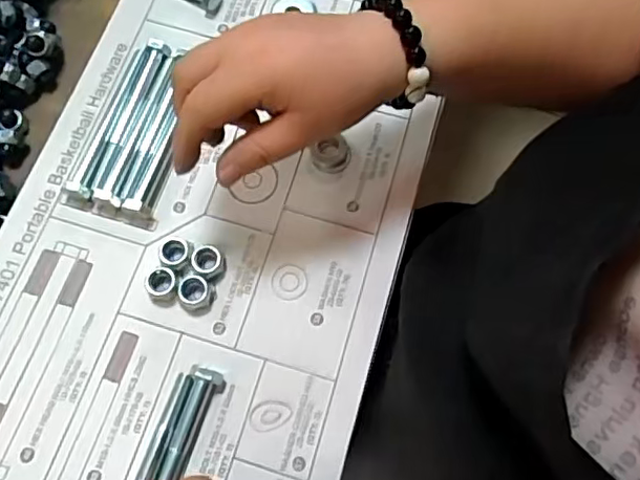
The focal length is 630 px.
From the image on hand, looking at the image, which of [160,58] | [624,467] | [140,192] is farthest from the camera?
[160,58]

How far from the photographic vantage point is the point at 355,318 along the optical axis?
35.2cm

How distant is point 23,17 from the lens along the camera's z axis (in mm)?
407

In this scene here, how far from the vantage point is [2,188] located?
374mm

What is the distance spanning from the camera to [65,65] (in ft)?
1.367

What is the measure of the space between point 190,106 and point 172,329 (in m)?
0.129

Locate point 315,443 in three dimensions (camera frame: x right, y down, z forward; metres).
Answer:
(-0.003, 0.105, 0.329)

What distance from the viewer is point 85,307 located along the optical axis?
349mm

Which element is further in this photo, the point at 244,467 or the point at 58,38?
the point at 58,38

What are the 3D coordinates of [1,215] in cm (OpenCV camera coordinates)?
(-19.3, -1.5, 37.1)

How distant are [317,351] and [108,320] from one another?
0.117 meters

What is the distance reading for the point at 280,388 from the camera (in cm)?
33.8

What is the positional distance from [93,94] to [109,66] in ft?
0.074

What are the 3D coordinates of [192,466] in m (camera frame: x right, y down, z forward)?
(-0.065, 0.115, 0.323)

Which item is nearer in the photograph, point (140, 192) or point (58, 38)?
point (140, 192)

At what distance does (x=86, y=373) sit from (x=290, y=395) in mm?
110

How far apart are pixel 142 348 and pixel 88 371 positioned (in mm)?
30

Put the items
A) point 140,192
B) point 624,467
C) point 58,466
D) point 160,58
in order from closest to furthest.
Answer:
point 624,467 < point 58,466 < point 140,192 < point 160,58

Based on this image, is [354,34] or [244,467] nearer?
[354,34]

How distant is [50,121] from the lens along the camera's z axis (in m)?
0.409

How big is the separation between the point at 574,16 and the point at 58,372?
0.327m

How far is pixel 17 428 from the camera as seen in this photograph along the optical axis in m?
0.325

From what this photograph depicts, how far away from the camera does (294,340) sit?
34.7 centimetres
